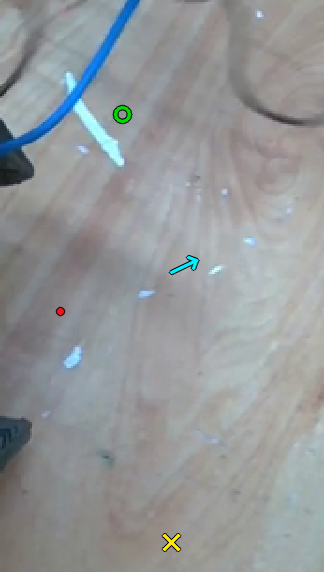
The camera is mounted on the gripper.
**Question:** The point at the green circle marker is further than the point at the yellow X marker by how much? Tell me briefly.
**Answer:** By about 1.8 inches.

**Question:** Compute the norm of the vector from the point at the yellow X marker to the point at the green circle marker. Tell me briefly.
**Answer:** About 4.7 inches apart.

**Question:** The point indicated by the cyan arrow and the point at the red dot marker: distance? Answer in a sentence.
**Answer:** I'd say 1.6 inches.

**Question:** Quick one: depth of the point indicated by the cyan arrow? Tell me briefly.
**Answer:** 7.1 inches, roughly.

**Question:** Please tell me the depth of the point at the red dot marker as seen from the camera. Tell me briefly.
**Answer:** Estimated at 6.4 inches.

